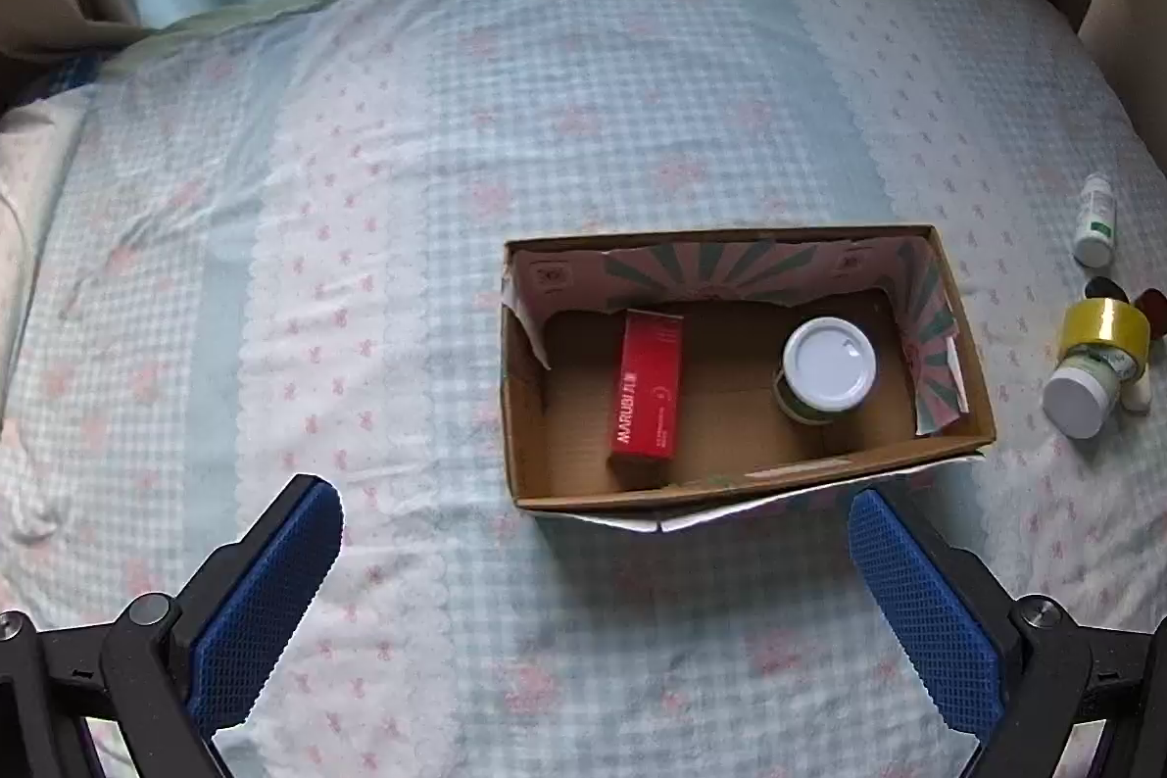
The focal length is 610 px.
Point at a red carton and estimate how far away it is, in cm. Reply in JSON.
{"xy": [648, 398], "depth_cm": 41.1}
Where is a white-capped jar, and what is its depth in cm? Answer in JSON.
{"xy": [1083, 392], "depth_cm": 38.9}
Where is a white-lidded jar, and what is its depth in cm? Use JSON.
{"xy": [828, 365], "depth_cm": 40.7}
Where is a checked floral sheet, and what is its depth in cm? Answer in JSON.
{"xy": [499, 124], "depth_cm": 56.3}
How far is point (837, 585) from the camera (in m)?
0.391
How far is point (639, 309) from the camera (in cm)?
47.5
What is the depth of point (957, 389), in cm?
36.8
